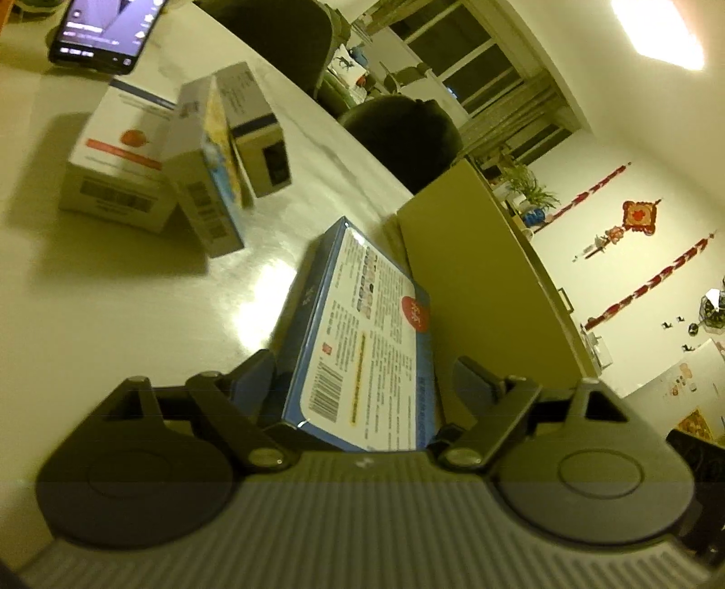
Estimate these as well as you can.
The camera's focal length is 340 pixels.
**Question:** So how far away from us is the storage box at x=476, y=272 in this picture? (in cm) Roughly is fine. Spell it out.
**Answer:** twenty-nine centimetres

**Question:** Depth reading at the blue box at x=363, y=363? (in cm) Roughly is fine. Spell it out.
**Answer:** eighteen centimetres

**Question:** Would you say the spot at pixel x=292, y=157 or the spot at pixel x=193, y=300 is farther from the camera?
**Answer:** the spot at pixel x=292, y=157

